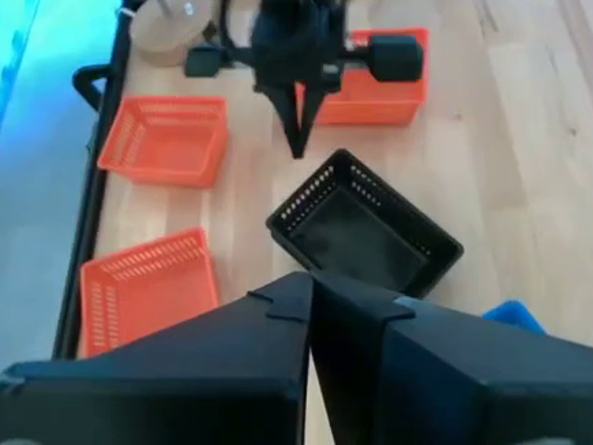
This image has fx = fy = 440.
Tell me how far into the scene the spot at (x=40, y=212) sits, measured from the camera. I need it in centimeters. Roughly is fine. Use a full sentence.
The camera is separated from the spot at (x=40, y=212) by 189 cm.
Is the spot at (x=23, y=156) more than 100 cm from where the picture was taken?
yes
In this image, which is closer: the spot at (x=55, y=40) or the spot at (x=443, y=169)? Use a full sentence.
Of the spot at (x=55, y=40) and the spot at (x=443, y=169), nearest the camera position is the spot at (x=443, y=169).
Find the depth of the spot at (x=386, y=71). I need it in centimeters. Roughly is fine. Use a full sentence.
Relative to the camera, the spot at (x=386, y=71) sits at a depth of 35 cm.
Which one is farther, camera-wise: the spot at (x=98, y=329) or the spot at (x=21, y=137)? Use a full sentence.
Depth comparison of the spot at (x=98, y=329) and the spot at (x=21, y=137): the farther is the spot at (x=21, y=137).
